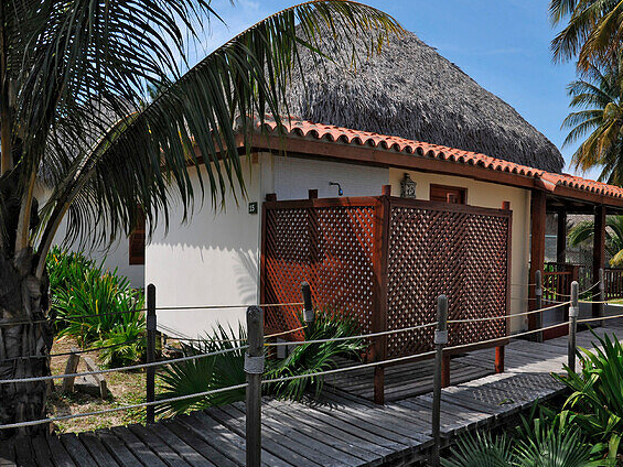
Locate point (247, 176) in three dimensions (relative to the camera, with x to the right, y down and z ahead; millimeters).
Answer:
(-787, -683, 6799)

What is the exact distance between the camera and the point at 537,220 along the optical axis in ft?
31.3

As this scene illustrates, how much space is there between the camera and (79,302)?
8745 mm

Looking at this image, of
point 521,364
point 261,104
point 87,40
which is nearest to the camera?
point 87,40

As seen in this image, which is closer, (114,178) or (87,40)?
(87,40)

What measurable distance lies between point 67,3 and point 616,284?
11.8 meters

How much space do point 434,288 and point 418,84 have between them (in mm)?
5371

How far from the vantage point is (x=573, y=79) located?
95.6ft

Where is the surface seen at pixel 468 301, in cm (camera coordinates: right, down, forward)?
(163, 73, 639)

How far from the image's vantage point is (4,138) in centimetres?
373

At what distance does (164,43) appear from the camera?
374 centimetres

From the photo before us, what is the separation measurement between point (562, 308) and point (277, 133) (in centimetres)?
743

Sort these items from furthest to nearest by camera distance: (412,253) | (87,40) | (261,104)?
(412,253) → (261,104) → (87,40)

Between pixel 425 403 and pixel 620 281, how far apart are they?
844cm

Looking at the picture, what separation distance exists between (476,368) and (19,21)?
19.2 feet

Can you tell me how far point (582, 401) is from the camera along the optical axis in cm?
561

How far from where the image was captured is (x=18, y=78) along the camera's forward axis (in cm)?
353

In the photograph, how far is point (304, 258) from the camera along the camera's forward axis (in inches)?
246

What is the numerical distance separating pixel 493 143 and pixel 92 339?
7.92m

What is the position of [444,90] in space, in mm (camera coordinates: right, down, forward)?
(2408, -2647, 11035)

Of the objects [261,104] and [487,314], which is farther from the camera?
[487,314]

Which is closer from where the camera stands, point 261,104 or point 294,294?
point 261,104

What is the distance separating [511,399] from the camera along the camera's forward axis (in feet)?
18.5
